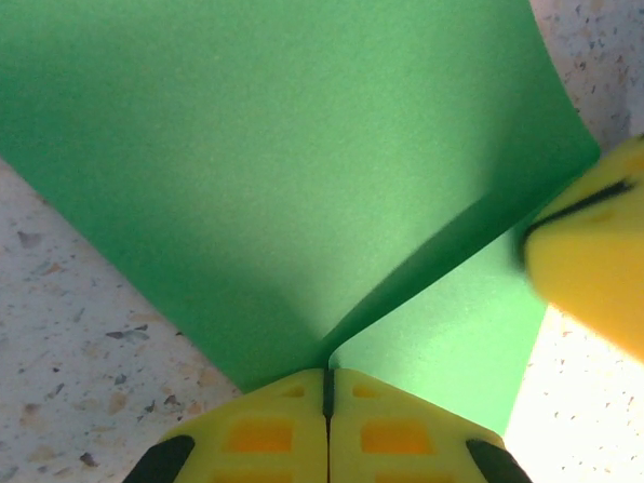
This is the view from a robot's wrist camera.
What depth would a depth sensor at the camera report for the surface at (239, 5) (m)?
0.068

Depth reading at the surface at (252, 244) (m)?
0.079

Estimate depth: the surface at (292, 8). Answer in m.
0.071

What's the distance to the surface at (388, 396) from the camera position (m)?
0.076

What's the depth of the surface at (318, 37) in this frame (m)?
0.074

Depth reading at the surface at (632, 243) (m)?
0.068

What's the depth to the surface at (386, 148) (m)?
0.084

